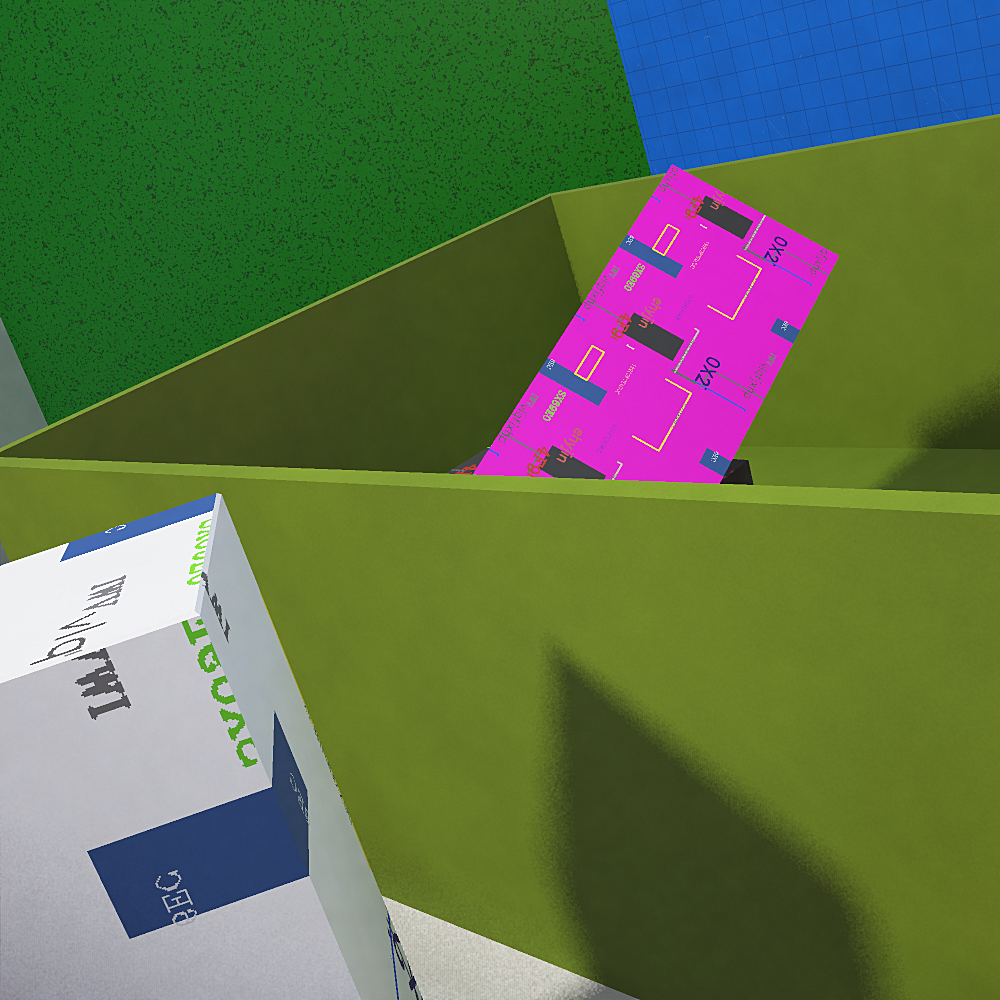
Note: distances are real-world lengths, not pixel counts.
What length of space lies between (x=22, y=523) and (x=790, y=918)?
14.53 inches

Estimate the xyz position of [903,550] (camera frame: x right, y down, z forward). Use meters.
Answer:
(0.079, 0.010, 0.257)

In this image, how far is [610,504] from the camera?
307mm

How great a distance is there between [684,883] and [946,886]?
0.272 feet

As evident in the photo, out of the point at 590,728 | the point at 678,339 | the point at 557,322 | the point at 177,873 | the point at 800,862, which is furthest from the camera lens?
the point at 557,322

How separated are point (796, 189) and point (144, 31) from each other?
3.565 m

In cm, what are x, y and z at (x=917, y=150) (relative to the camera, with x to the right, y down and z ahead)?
(20.1, -16.9, 63.6)

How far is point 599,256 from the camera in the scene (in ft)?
2.632

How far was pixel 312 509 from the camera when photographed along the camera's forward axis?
39.7 cm

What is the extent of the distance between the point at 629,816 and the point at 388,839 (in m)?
0.131

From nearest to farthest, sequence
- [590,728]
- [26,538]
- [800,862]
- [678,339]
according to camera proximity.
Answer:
1. [800,862]
2. [590,728]
3. [678,339]
4. [26,538]

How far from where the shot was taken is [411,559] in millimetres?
373

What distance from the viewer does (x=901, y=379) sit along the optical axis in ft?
2.293

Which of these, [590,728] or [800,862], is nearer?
[800,862]

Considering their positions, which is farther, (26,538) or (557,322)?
(557,322)

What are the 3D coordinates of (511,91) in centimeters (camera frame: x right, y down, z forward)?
(3.2, -113.3, 365.7)

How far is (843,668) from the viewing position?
0.281 metres

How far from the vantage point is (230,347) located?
0.653 metres

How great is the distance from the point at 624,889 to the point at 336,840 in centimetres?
11.4

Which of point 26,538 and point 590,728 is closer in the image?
point 590,728

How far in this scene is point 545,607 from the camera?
34.1cm

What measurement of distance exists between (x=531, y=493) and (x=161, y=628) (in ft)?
0.390

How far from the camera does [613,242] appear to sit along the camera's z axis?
0.790 meters
